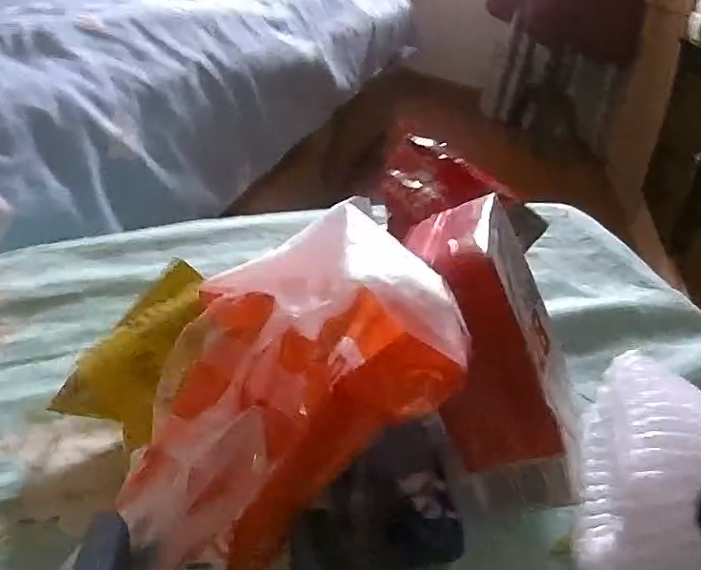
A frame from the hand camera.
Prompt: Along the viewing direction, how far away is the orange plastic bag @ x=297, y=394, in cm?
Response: Approximately 10 cm

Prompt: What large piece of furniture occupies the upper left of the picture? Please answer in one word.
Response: Bed

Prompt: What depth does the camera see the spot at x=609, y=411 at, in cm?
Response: Approximately 17 cm

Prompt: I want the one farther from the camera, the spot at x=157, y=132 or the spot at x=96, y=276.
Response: The spot at x=157, y=132

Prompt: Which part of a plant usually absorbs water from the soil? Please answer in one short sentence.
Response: The roots usually absorb water from the soil.

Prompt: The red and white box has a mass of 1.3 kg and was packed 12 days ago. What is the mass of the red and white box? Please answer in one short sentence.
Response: The red and white box has a mass of 1.3 kg.

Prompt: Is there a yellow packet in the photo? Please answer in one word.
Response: Yes

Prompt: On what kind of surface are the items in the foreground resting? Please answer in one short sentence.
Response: The items are resting on a surface covered with a pale green cloth.

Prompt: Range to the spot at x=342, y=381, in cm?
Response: Approximately 10 cm

